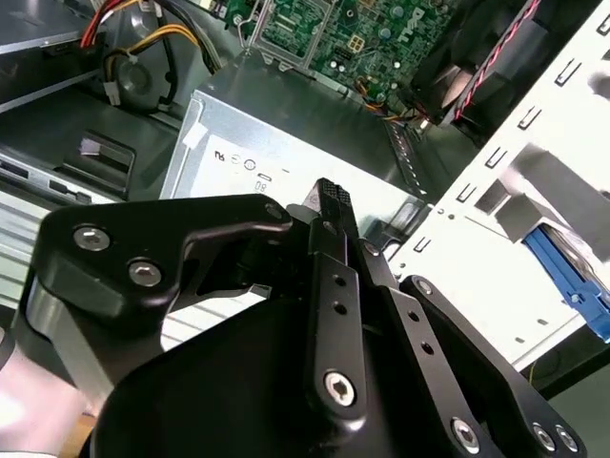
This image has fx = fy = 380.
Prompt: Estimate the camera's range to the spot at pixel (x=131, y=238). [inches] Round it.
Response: 3 inches

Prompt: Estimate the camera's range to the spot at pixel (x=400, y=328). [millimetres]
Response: 88 millimetres

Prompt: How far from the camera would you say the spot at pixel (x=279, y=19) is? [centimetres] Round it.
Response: 29 centimetres

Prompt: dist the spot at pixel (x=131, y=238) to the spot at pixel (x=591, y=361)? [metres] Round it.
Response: 2.11 metres

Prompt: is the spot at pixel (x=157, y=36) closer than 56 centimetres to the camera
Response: yes

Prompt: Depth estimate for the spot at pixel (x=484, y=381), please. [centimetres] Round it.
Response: 9 centimetres

